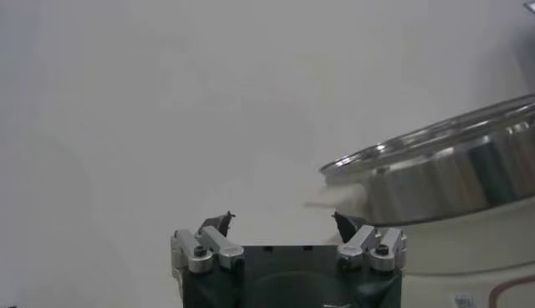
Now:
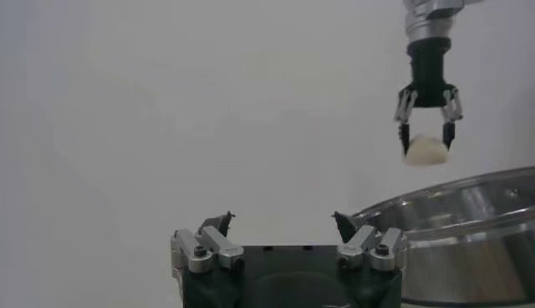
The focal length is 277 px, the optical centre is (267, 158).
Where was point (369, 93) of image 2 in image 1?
[343, 51]
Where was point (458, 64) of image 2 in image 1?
[429, 23]
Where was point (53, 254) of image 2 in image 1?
[20, 224]
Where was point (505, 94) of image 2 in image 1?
[472, 54]
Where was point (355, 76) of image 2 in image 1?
[329, 34]
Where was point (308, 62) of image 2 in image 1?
[281, 19]
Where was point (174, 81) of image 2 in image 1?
[140, 39]
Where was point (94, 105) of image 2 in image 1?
[53, 65]
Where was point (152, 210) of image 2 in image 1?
[126, 174]
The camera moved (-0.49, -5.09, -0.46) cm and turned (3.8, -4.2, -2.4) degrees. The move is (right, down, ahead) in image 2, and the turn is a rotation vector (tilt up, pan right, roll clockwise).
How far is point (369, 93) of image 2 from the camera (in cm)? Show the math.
Match in image 1: (343, 51)
Lens distortion: small
Without the rotation = (343, 51) rotated by (-3.8, 4.2, 2.4) degrees = (367, 73)
Disparity in y = 73 - 93 = -20 px
Pixels from centre = 73 - 158 = -85 px
Depth = (focal length * move down - pixels from centre * move ahead) / disparity = (277 * (-5.09) - (-85) * (-0.46)) / (-20) = (-1409.93 - 39.1) / (-20) = -1449.03 / (-20) = 72.5 cm
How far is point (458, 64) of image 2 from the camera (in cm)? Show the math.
Match in image 1: (429, 23)
Lens distortion: small
Without the rotation = (429, 23) rotated by (-3.8, 4.2, 2.4) degrees = (458, 47)
Disparity in y = 47 - 64 = -17 px
Pixels from centre = 47 - 158 = -111 px
Depth = (focal length * move down - pixels from centre * move ahead) / disparity = (277 * (-5.09) - (-111) * (-0.46)) / (-17) = (-1409.93 - 51.06) / (-17) = -1460.99 / (-17) = 85.9 cm
